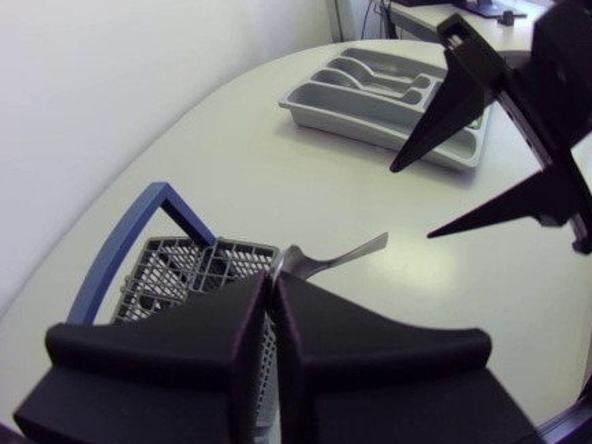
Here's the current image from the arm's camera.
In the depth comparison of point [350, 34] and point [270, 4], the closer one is point [270, 4].
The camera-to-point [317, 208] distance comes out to 43 cm.
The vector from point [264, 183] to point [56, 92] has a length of 43 cm.
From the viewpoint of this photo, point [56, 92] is 41 cm away.
